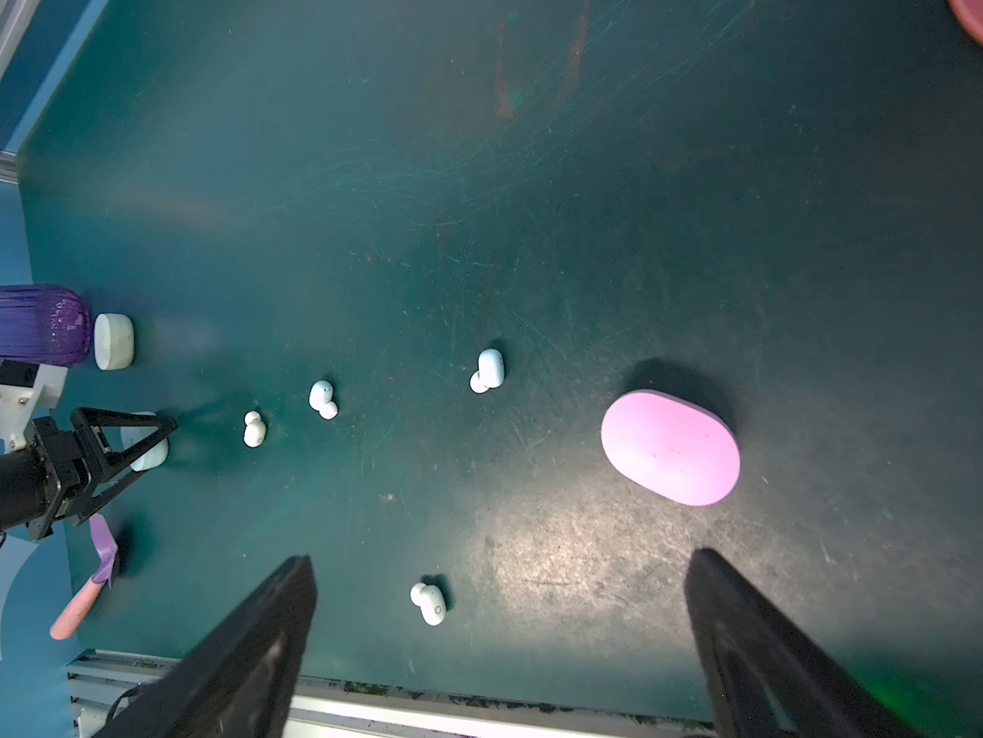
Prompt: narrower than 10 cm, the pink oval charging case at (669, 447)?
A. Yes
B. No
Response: A

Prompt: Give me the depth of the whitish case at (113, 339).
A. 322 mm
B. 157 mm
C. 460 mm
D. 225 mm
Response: C

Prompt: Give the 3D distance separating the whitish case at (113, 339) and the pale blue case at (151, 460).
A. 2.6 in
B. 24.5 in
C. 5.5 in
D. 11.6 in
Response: C

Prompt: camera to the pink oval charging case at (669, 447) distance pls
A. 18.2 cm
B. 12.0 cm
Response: A

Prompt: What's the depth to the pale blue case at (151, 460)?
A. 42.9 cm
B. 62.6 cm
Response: A

